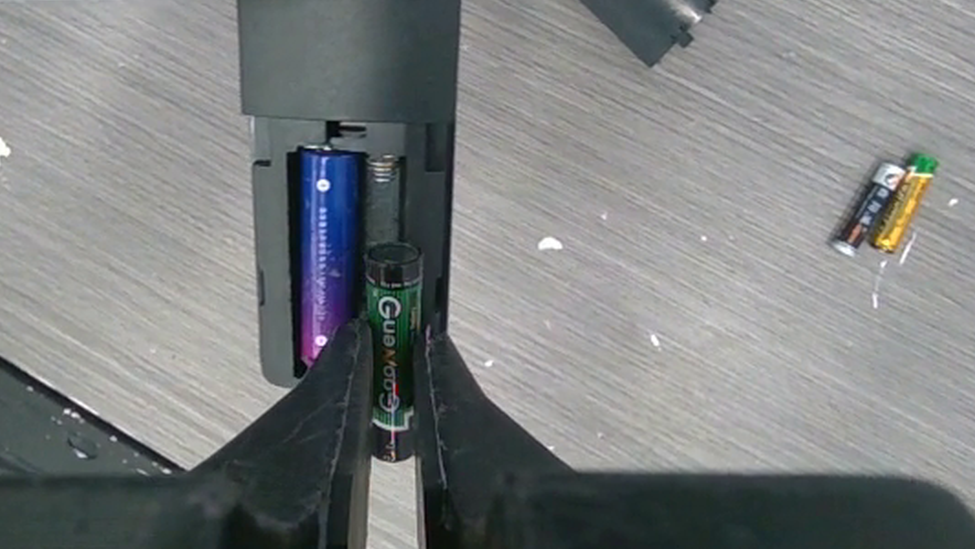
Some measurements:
Compared with the purple-blue battery at pixel [328, 169], is the dark green battery at pixel [392, 260] down or up in the picture? down
quick check: the purple-blue battery at pixel [328, 169] to the left of gripper? (Y/N) Y
